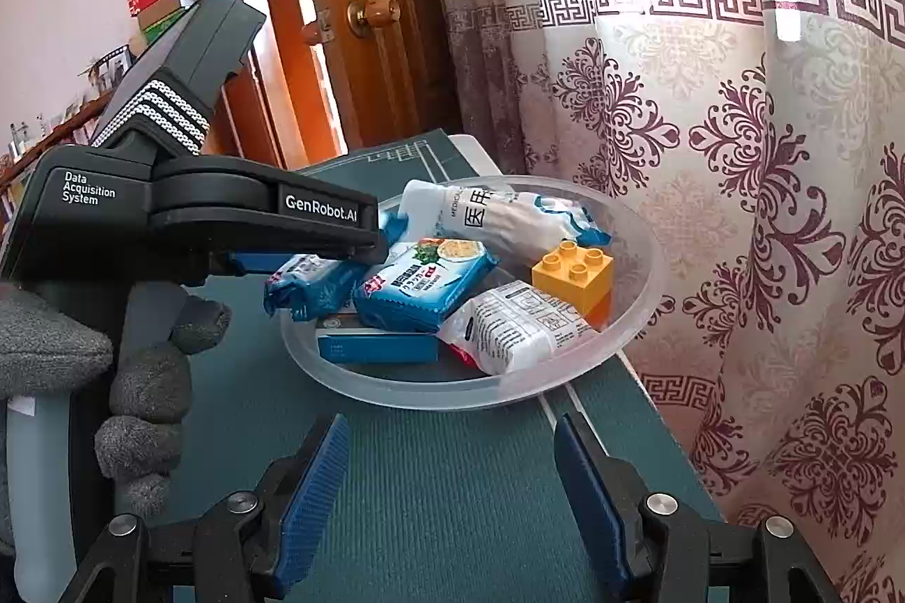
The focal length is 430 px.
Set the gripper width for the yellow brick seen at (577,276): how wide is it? 3.8 centimetres.
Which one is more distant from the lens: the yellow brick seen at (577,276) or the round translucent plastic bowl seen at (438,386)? The yellow brick.
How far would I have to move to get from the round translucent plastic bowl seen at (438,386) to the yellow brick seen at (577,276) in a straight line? 8.7 centimetres.
